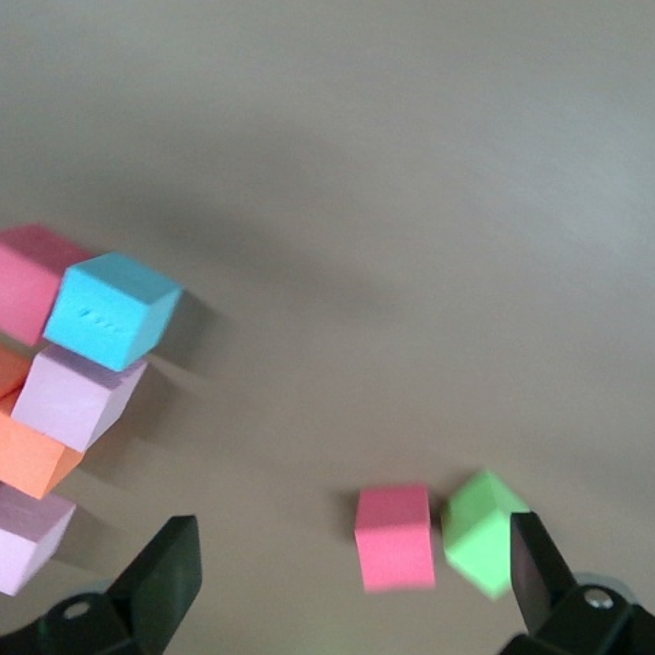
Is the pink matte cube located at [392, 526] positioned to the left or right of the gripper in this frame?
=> Looks like right.
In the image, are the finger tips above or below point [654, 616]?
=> The finger tips appear above point [654, 616] in the image.
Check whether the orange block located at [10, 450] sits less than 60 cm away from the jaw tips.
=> Yes.
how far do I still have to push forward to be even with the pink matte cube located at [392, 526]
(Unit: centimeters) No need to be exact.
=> Around 25 cm forward.
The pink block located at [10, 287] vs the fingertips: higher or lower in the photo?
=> In the photo, the pink block located at [10, 287] appears higher than the fingertips.
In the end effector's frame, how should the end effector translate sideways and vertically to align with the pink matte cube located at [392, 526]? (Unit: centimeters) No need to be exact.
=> Go 1 cm to the right and 13 cm down.
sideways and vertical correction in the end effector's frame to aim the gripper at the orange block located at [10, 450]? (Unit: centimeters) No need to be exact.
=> The sideways and vertical offset from the gripper's axis to the orange block located at [10, 450] is 28 cm to the left and 6 cm down.
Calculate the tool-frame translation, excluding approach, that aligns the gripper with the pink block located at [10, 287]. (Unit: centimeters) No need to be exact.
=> The sideways and vertical offset from the gripper's axis to the pink block located at [10, 287] is 25 cm to the left and 7 cm up.
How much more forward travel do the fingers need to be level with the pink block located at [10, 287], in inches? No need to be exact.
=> It's 8 in.
